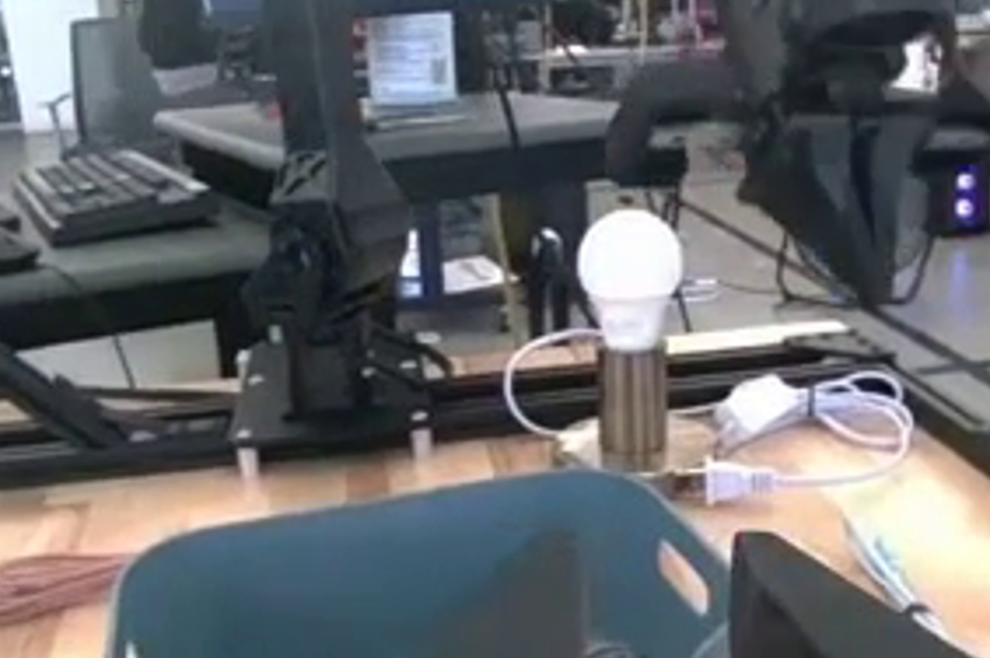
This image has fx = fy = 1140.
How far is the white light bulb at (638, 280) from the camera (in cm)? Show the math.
Actual size ≈ 5.3 cm
Endpoints: (582, 280), (680, 280)
Apparent size = 680 − 582 = 98 px
Distance from the camera = focal length × actual size ÷ apparent size = 1140 × 5.3 ÷ 98 = 61.7 cm
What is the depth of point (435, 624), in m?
0.471
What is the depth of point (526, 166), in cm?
112.6
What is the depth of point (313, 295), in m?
0.688
